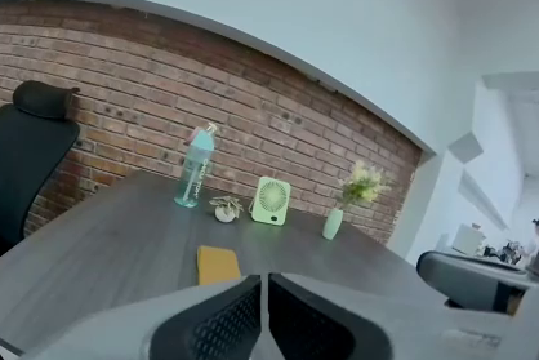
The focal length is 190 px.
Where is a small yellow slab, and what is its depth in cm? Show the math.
Pixel: (217, 263)
Edge pixels: (197, 265), (239, 265)
Size in pixels = 239 - 197 = 42 px
Physical size ≈ 7.9 cm
Distance from the camera = focal length · physical size / size in pixels = 190 · 7.9 / 42 = 35.7 cm
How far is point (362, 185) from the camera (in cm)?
65.4
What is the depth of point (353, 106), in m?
1.012
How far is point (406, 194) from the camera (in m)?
1.300
